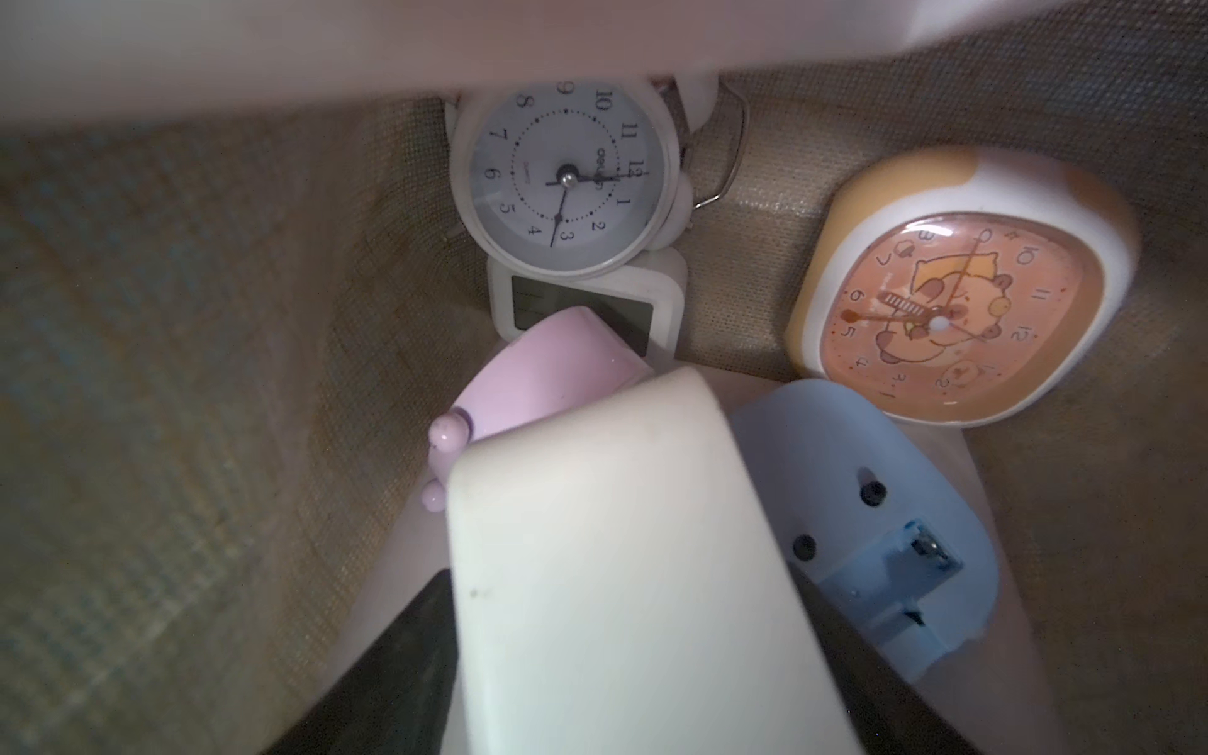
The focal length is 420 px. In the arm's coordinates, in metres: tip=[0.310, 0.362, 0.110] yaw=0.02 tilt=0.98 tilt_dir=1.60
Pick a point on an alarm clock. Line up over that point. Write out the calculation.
Alarm clock: at (975, 260)
Where the gripper would land: (624, 614)
Offset right in the image ~ 0.127 m
Offset up in the image ~ 0.103 m
Image right, in the arm's axes = (cos(yaw), sin(yaw)) = (cos(0.02), sin(0.02)) = (1.000, 0.020)
Image up, in the arm's axes = (-sin(yaw), cos(yaw)) = (-0.020, 1.000)
Move = offset right * image right + offset up * image up = 0.127 * (1.000, 0.020) + 0.103 * (-0.020, 1.000) = (0.125, 0.106) m
New position = tip + move = (0.310, 0.362) + (0.125, 0.106) = (0.435, 0.468) m
Distance to move = sqrt(0.125**2 + 0.106**2) = 0.164 m
Lined up already (within 0.02 m)? 0.164 >= 0.02, so no
